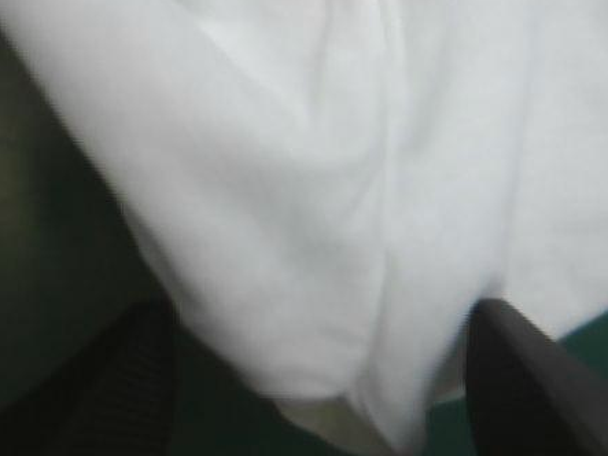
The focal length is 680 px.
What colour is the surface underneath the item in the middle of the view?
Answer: dark green
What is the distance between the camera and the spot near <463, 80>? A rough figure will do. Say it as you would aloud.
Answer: Eleven centimetres.
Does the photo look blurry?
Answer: yes, it is blurry
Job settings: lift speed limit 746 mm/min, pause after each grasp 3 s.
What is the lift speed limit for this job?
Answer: 746 mm/min
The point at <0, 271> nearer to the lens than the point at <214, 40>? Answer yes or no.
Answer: No.
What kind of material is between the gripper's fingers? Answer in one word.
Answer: fabric
